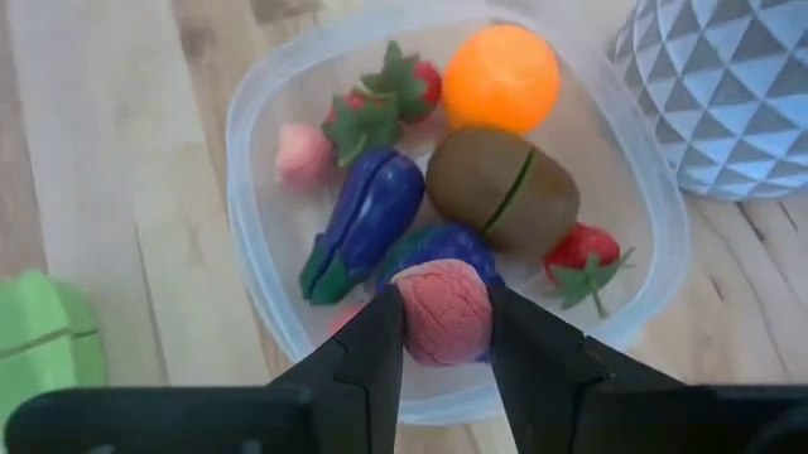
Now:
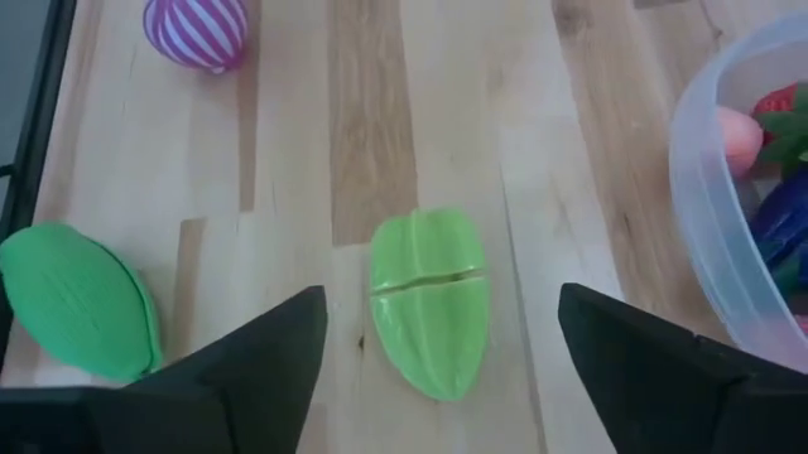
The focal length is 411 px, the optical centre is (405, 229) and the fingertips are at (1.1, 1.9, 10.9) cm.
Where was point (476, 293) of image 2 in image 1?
[52, 356]
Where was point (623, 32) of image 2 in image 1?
[247, 51]
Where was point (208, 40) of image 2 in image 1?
out of view
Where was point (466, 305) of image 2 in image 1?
[40, 371]
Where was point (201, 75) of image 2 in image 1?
out of view
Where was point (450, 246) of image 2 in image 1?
[19, 314]
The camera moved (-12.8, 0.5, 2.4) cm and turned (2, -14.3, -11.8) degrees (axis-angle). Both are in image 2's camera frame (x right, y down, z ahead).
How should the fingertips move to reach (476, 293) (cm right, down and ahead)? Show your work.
In image 1: (52, 356)
Lens distortion: small
Without the rotation = (52, 356) rotated by (-2, 14.3, 11.8) degrees = (183, 296)
Shift in x = 183 - 476 = -293 px
Pixels from centre = 183 - 405 = -222 px
Depth = (focal length * move right - pixels from centre * move ahead) / shift = (411 * (-12.8) - (-222) * 2.4) / (-293) = (-5260.8 - (-532.8)) / (-293) = -4728 / (-293) = 16.1 cm
Right of the camera = (x - centre x) * depth / focal length = (476 - 405) * 16.1 / 411 = 2.8 cm
Down from the camera = (y - centre y) * depth / focal length = (293 - 229) * 16.1 / 411 = 2.5 cm
Offset = (right, down, depth) - fingertips = (2.8, 2.5, 16.1) - (1.1, 1.9, 10.9) = (1.7, 0.6, 5.2) cm
Would closing now pinch that exact spot? no
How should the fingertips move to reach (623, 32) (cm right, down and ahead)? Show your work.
In image 1: (247, 51)
Lens distortion: small
Without the rotation = (247, 51) rotated by (-2, 14.3, 11.8) degrees = (392, 60)
Shift in x = 392 - 623 = -231 px
Pixels from centre = 392 - 405 = -13 px
Depth = (focal length * move right - pixels from centre * move ahead) / shift = (411 * (-12.8) - (-13) * 2.4) / (-231) = (-5260.8 - (-31.2)) / (-231) = -5229.6 / (-231) = 22.6 cm
Right of the camera ≈ 12.1 cm
Down from the camera ≈ -11.0 cm
Offset = (right, down, depth) - fingertips = (12.1, -11.0, 22.6) - (1.1, 1.9, 10.9) = (11.0, -12.9, 11.7) cm
Would closing now pinch that exact spot? no
